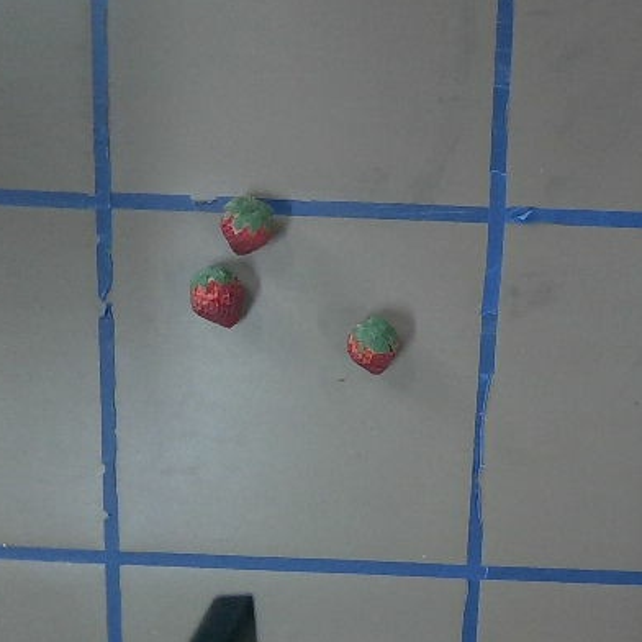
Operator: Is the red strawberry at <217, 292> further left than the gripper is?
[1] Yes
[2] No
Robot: 1
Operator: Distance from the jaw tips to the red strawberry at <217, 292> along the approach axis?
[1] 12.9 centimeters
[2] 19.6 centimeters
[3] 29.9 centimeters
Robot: 3
